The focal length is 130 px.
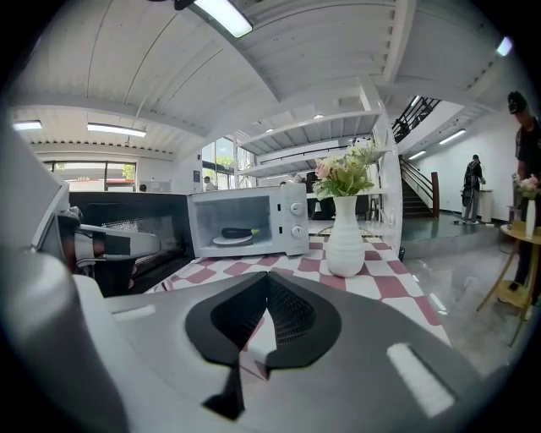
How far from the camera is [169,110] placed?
164.8 centimetres

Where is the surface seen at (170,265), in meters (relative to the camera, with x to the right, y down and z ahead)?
(-0.288, 0.156, 0.298)

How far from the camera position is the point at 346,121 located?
116.0cm

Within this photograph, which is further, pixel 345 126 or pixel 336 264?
pixel 345 126

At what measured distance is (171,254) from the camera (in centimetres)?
31.2

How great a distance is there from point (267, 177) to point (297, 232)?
1.914 m

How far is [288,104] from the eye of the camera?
1.813 metres

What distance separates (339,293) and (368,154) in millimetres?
266

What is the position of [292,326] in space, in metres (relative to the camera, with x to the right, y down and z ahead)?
(0.015, 0.080, 0.070)

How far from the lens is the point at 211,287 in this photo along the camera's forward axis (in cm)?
7.2

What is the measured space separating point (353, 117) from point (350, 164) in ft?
4.696

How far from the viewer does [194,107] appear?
5.950 feet

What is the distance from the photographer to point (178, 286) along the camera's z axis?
0.872 feet

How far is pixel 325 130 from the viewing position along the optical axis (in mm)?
1402

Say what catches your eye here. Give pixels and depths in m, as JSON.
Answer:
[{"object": "eggplant", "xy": [238, 233], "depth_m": 0.499}]

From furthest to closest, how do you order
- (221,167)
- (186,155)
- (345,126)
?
(221,167) > (186,155) > (345,126)

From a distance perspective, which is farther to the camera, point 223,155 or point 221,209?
point 223,155

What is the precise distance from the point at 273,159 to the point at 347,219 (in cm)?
205.6
